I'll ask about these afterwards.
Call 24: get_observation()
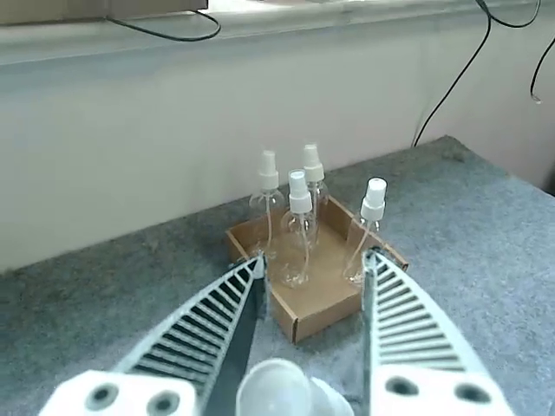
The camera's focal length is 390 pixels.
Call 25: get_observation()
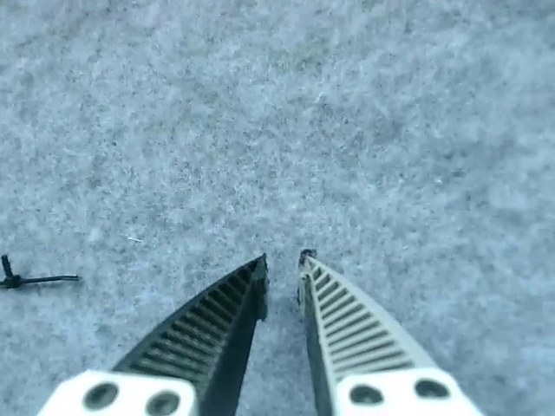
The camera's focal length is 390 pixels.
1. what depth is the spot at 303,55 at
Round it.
~13 centimetres.
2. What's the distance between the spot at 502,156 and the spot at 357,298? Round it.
~6 centimetres.
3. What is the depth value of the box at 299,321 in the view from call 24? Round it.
~38 centimetres.
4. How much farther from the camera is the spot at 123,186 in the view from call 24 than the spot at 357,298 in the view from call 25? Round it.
39 centimetres.
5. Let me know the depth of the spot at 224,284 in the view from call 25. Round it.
~11 centimetres.
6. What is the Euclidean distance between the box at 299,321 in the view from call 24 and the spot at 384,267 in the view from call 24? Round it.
~28 centimetres.
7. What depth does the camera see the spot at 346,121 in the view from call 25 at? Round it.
~13 centimetres.
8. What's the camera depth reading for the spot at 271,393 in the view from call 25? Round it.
~13 centimetres.
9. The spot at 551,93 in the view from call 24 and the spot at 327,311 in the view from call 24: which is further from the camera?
The spot at 551,93 in the view from call 24.
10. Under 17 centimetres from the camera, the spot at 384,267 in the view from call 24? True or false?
True.
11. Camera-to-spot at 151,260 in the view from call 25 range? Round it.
~14 centimetres.
